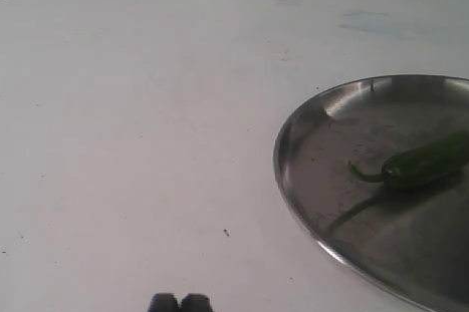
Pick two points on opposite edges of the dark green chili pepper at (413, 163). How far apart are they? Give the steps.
Physical size ≈ 2.5 cm
Edges: (410, 149), (420, 185)
Apparent size = √((420 − 410)² + (185 − 149)²) = 37 px
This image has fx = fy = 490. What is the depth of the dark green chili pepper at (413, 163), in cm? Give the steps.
Distance from the camera = focal length × physical size / apparent size = 490 × 2.5 / 37 = 33.1 cm
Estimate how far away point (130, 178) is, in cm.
35.8
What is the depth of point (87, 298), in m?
0.276
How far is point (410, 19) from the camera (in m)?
0.569
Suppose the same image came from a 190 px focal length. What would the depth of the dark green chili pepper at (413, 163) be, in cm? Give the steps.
Distance from the camera = focal length × physical size / apparent size = 190 × 2.5 / 37 = 12.8 cm
